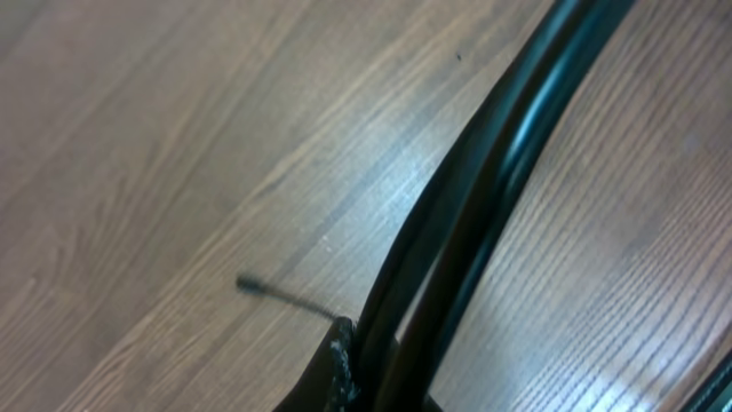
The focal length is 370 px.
Point (676, 345) is how far from the camera, in centimeters? about 27 centimeters
At what distance from the camera does point (392, 97) appear, in centimeters? about 35 centimeters
Estimate the camera's range to point (141, 348). (Unit: centimeters) about 34 centimeters
how far away is point (348, 228) from the camera in this shot
(Unit: centimeters) about 33 centimeters
What distance is point (241, 115) from the camera at, in centimeters? about 37 centimeters
